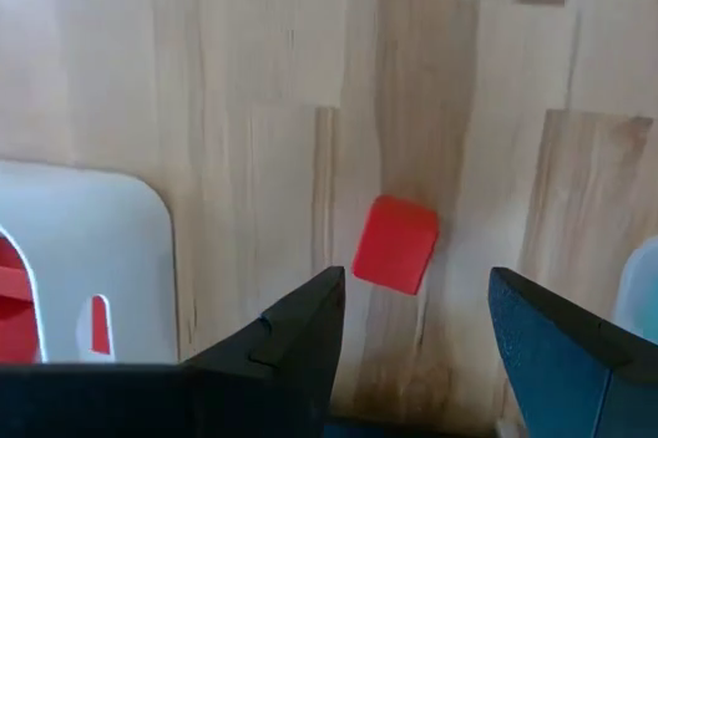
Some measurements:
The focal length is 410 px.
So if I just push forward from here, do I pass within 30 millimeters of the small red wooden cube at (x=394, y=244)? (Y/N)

Y

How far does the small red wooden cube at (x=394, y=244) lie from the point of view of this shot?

Around 166 millimeters

